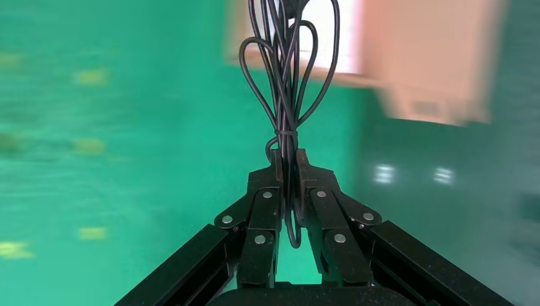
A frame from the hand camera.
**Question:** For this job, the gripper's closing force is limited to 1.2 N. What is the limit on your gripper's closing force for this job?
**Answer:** 1.2 N

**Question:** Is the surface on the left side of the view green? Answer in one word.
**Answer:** Yes

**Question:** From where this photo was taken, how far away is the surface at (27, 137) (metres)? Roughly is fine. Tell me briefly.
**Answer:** Close to 0.22 m.

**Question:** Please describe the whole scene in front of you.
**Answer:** My black gripper is holding a bundle of looped dark cable above a green surface with a few blurry yellowish marks. Near the top there is a blurred tan, cardboard-like container with a pale interior, and the area to the right is a darker grey-green with two bright reflections.

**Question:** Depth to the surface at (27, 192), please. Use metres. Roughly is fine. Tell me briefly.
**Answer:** Roughly 0.23 m.

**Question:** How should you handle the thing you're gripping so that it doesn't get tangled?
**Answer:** Keep it bundled and move it gently.

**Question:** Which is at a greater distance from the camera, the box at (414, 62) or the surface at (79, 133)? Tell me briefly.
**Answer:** The box at (414, 62) is farther.

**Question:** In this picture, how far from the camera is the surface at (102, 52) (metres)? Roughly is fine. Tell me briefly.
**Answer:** It's roughly 0.24 m from the lens.

